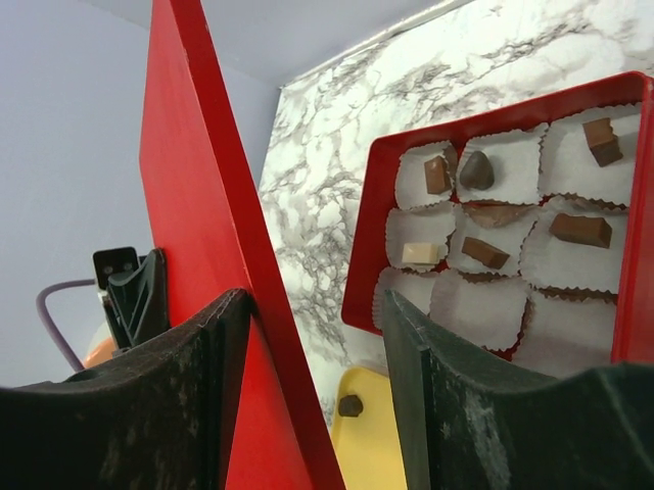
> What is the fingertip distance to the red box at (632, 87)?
I'd put it at 251 mm.
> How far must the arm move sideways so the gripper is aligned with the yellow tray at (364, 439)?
It's 43 mm to the right.
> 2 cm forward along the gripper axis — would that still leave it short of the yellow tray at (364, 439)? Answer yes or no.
yes
